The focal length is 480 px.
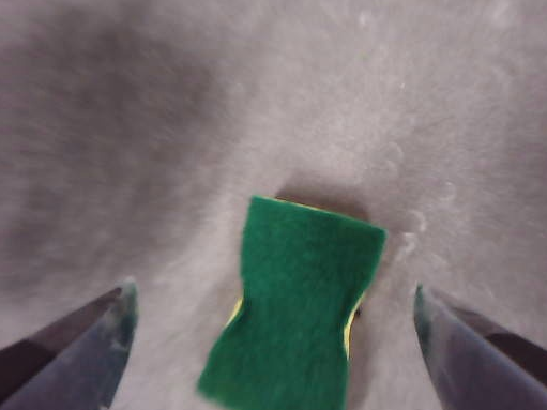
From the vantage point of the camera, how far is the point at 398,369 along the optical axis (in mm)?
247

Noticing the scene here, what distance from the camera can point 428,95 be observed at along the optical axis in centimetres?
27.1

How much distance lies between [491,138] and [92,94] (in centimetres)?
23.4

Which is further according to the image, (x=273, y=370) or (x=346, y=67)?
(x=346, y=67)

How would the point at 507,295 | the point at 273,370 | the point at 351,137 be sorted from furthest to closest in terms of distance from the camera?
1. the point at 351,137
2. the point at 507,295
3. the point at 273,370

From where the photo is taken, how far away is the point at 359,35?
0.285 metres

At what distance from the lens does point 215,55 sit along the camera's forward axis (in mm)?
294

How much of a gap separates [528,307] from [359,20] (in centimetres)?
18.4

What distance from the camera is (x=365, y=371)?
0.249 m

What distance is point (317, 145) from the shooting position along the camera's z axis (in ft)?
0.901

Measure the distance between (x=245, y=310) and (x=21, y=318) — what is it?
13.5 cm

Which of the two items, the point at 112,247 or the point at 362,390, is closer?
the point at 362,390

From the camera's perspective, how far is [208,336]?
0.866 ft

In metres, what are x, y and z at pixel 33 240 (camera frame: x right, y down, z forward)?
(-0.140, 0.021, 0.284)

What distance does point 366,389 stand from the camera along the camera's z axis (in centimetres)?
24.8

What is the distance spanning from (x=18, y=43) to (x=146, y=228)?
0.496 feet

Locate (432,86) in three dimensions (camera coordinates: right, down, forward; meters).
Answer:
(0.090, -0.067, 0.272)

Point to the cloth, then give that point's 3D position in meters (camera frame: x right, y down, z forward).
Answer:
(295, 316), at (0.011, 0.052, 0.227)
